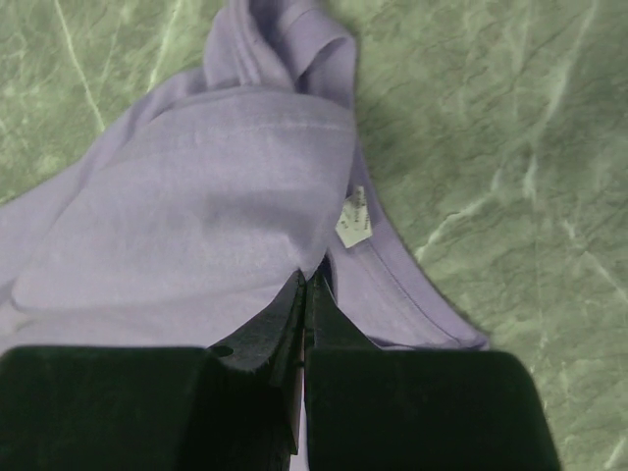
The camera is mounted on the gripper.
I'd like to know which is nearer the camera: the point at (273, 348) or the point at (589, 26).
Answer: the point at (273, 348)
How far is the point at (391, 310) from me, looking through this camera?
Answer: ~0.228 m
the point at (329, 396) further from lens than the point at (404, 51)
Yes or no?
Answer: no
